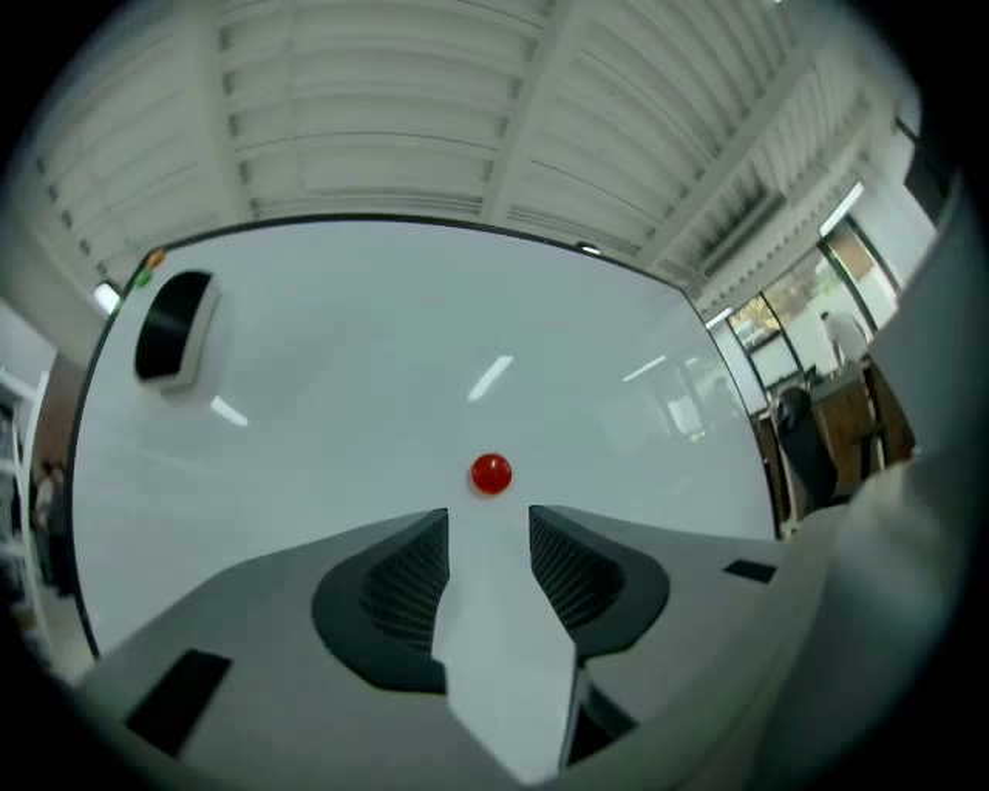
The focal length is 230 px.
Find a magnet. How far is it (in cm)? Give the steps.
Pixel: (492, 473)
Opposite edges: (470, 475), (512, 475)
Apparent size = 512 - 470 = 42 px
Real size ~ 3.1 cm
Depth = focal length * real size / apparent size = 230 * 3.1 / 42 = 17.0 cm
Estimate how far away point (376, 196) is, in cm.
106.5
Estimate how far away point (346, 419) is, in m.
0.152
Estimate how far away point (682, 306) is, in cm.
53.3
